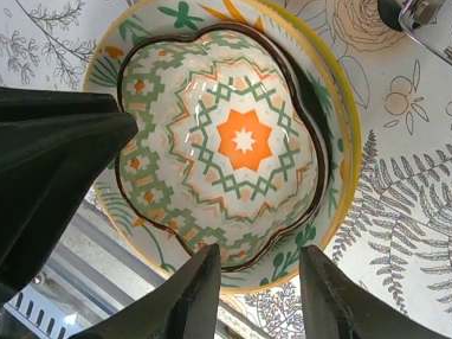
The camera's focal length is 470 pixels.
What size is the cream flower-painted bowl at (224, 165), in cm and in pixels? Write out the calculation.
Real size ≈ 9.8 cm
Opposite edges: (166, 37), (260, 256)
Size in the image = √((260 − 166)² + (256 − 37)²) = 238 px
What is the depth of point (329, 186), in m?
0.17
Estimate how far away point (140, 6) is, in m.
0.18
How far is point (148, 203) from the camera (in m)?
0.22
